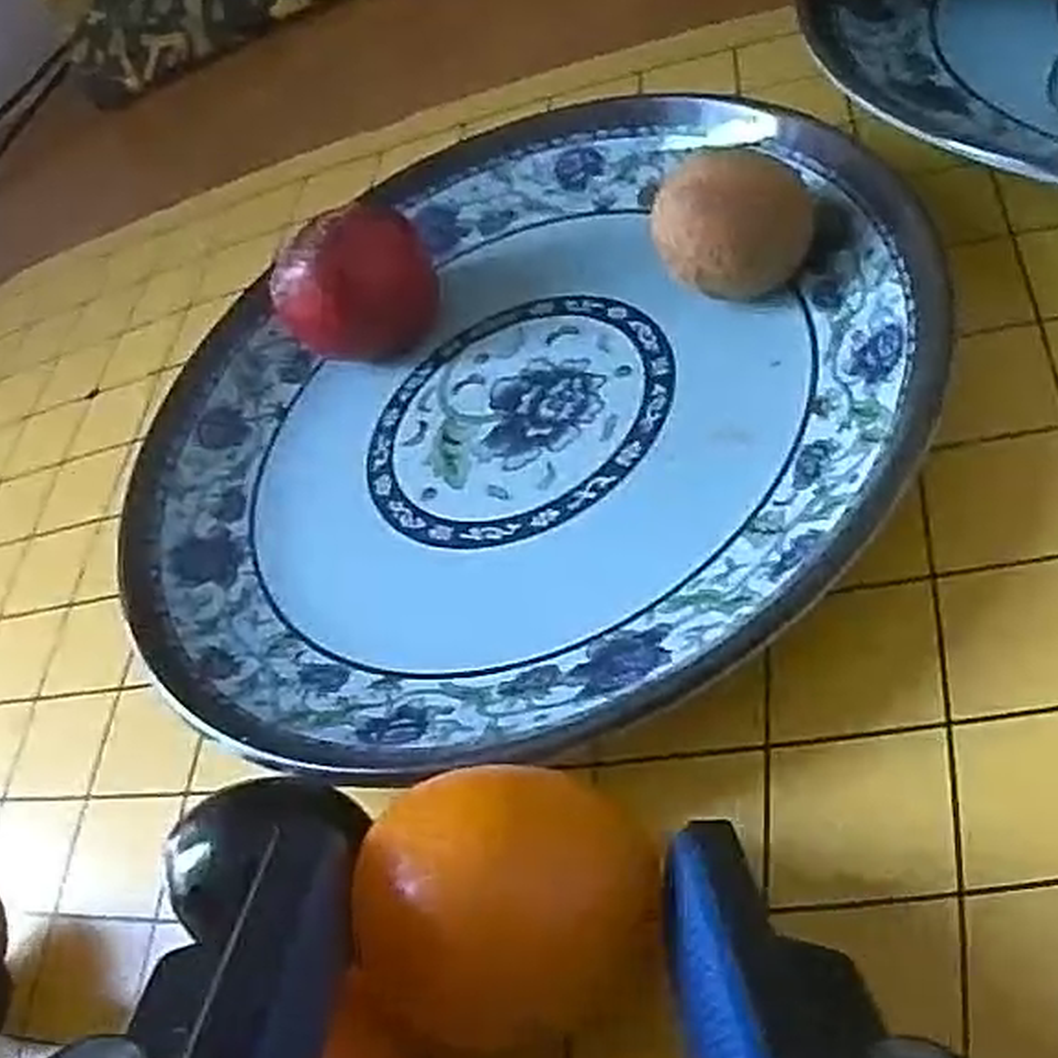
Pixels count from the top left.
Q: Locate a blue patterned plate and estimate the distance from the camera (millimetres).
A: (513, 599), 167 millimeters
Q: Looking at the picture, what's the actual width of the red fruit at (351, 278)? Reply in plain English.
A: The red fruit at (351, 278) measures 31 millimeters across.
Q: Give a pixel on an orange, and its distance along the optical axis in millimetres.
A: (504, 930), 110 millimeters
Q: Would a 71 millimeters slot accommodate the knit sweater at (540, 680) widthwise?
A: I can't answer that: there isn't a knit sweater in the photo.
